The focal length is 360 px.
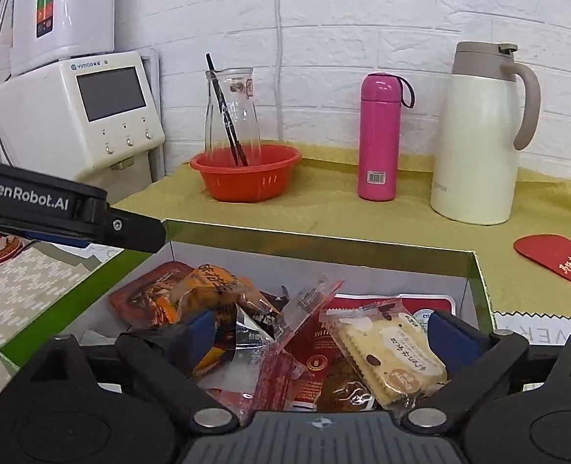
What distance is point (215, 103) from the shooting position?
1.790ft

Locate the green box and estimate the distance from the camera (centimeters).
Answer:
[52, 320], 21.1 centimeters

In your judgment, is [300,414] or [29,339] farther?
[29,339]

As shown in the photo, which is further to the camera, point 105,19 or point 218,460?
point 105,19

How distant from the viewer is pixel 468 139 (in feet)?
1.443

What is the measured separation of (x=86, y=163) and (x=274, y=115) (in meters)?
0.364

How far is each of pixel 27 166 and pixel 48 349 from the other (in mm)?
835

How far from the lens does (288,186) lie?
62.9cm

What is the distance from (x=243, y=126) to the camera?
56.8cm

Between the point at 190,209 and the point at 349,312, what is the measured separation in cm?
38.7

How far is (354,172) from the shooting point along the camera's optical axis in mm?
630

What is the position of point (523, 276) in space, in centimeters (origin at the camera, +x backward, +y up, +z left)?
(-33.7, -5.0, -25.8)

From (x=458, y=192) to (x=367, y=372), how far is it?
1.222 ft

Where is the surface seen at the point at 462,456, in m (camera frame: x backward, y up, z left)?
(-0.044, -0.035, -0.026)

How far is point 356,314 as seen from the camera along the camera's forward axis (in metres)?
0.216

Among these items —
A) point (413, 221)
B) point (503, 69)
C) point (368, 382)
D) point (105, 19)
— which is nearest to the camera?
point (368, 382)

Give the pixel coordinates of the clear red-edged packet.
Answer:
(304, 309)

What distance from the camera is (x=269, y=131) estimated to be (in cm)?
68.0

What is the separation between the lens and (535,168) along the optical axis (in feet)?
1.649
